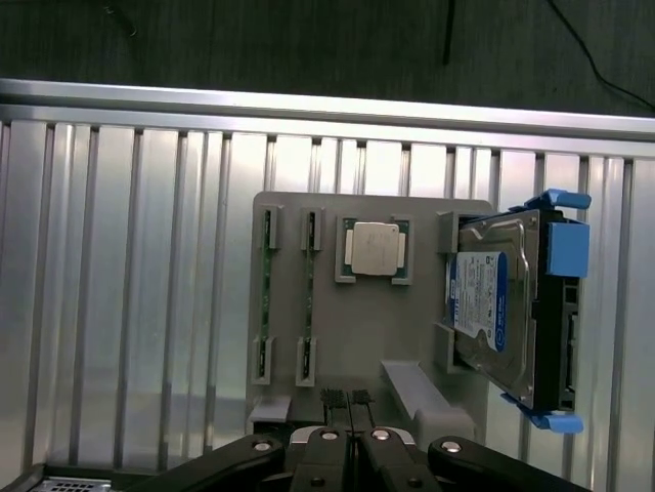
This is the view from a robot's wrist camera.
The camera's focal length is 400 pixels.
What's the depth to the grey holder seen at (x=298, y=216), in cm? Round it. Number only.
35
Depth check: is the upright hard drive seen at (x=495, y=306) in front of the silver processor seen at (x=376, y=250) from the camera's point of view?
Yes
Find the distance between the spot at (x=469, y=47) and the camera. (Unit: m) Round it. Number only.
1.22
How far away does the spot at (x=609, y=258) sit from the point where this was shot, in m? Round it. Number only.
0.36
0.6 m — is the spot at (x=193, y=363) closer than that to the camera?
Yes
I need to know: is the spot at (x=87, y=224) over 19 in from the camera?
No
